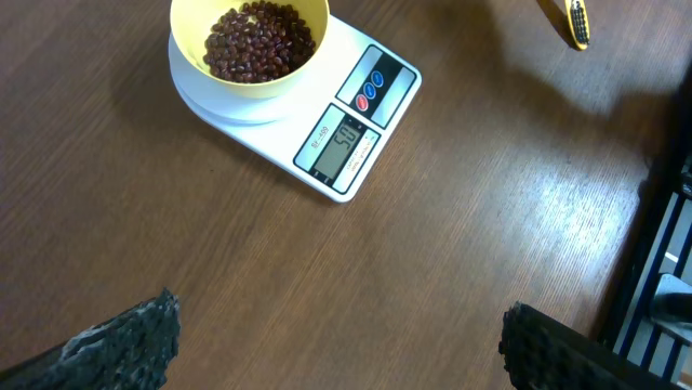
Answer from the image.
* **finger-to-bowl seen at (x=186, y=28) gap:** 273mm
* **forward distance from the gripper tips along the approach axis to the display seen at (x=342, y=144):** 237mm
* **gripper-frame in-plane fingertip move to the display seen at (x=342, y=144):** left by 4mm / down by 27mm
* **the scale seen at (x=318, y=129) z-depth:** 317mm
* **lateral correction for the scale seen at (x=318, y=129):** left
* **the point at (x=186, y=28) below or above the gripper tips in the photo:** above
